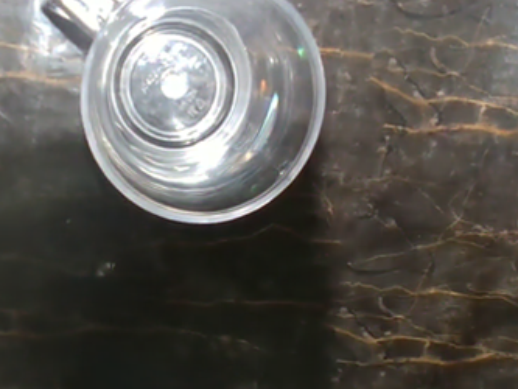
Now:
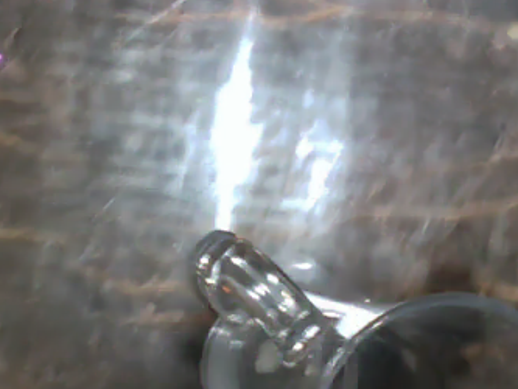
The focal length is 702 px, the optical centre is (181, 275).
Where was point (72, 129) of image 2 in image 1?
out of view
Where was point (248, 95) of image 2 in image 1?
out of view
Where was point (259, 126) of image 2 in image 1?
out of view
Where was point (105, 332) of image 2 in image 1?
out of view
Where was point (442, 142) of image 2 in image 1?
out of view
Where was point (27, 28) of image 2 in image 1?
out of view
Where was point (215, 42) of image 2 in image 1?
out of view
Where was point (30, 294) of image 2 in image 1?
out of view
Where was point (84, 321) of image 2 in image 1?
out of view
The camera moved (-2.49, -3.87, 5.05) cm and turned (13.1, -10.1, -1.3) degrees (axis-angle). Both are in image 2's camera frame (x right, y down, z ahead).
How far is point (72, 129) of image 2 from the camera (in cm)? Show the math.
Match in image 1: out of view, so can't triangulate
Depth by eye ≈ 34.2 cm
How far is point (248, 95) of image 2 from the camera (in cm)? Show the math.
Match in image 1: out of view, so can't triangulate
Depth by eye ≈ 33.5 cm
